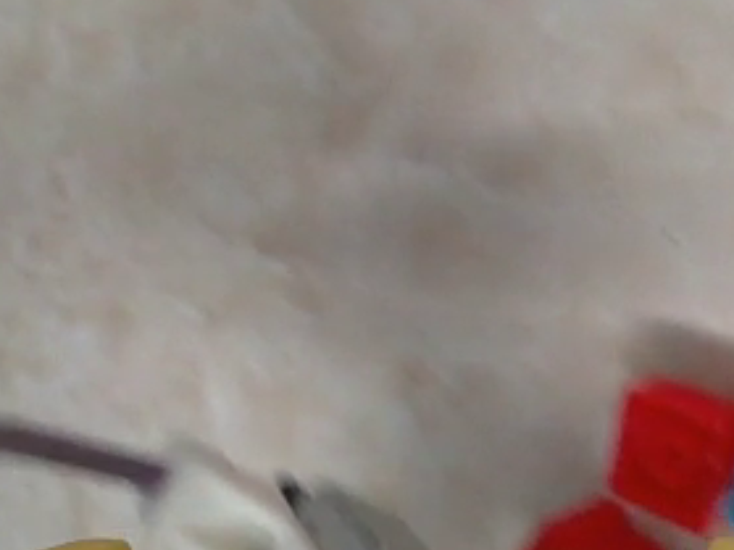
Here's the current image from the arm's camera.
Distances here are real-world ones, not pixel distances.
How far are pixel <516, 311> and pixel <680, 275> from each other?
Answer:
~6.2cm
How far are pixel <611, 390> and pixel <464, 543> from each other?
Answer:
~8.7cm
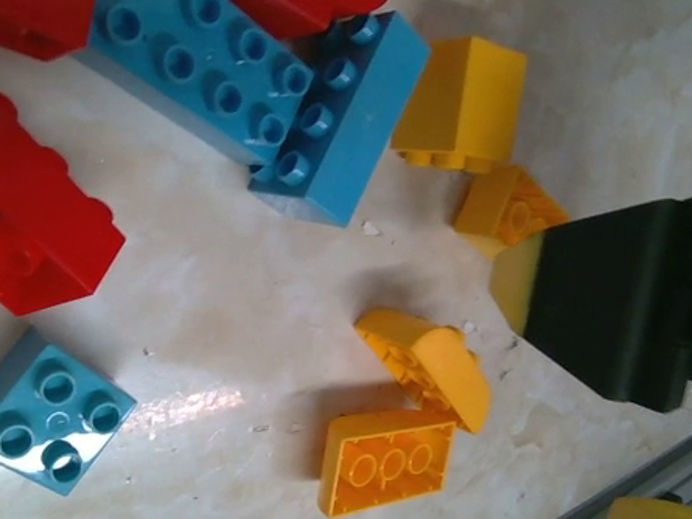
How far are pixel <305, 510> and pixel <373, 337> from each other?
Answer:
~7.5cm
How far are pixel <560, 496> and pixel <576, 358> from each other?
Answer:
~23.2cm
